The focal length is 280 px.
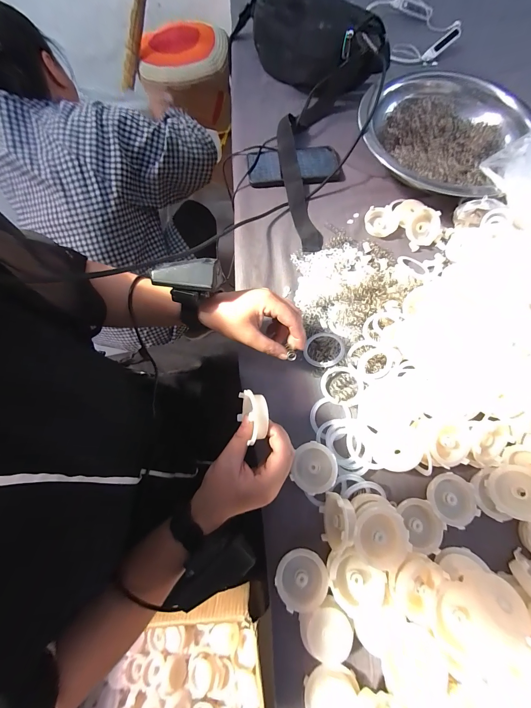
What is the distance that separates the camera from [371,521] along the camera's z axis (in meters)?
0.291

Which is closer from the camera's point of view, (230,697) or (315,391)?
(315,391)

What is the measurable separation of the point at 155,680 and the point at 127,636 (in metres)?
0.528

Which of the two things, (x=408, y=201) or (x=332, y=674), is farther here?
(x=408, y=201)

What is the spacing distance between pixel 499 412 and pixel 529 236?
0.247 metres

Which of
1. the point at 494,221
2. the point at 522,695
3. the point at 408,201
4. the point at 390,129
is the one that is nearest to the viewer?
the point at 522,695

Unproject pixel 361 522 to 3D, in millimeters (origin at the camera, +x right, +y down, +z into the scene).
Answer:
(97, 170, 282)

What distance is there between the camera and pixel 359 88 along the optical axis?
1.869ft

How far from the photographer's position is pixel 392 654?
10.53 inches

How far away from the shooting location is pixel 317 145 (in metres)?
0.534

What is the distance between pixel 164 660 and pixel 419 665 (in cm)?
61.2

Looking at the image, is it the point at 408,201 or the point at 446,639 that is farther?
the point at 408,201

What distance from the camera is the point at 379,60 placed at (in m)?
0.521

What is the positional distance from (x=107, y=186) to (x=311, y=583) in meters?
0.829

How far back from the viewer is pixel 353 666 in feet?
0.926

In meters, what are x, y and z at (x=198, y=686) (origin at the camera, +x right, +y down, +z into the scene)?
(-0.137, 0.681, 0.569)

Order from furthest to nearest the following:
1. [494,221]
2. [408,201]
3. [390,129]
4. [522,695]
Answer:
1. [390,129]
2. [408,201]
3. [494,221]
4. [522,695]

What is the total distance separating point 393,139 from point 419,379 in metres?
0.466

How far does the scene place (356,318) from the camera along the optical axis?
0.400 metres

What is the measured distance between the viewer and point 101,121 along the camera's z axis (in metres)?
0.622

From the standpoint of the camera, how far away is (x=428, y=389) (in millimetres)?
363

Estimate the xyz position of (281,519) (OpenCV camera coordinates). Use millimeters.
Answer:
(18, 196, 328)

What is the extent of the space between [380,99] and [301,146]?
162mm
